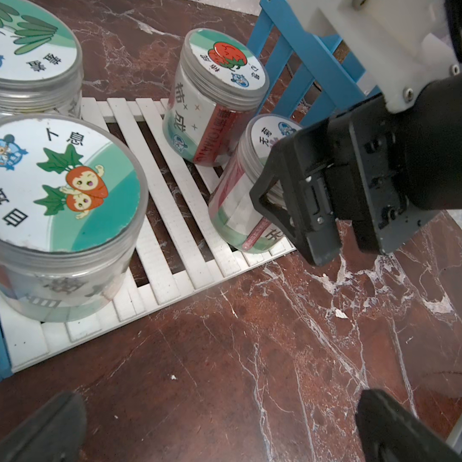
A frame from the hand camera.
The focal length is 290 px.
Q1. 11 centimetres forward along the gripper axis — would that still leave it short of the smaller tomato jar at (x=220, y=80)?
A1. yes

Q2. aligned with the smaller tomato jar at (x=220, y=80) within 4 centimetres?
A2. no

